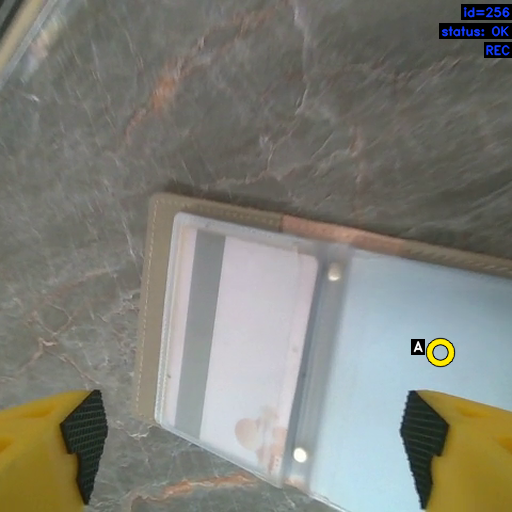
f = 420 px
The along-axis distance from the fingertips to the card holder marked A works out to 3.3 cm.
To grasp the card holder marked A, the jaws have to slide right.
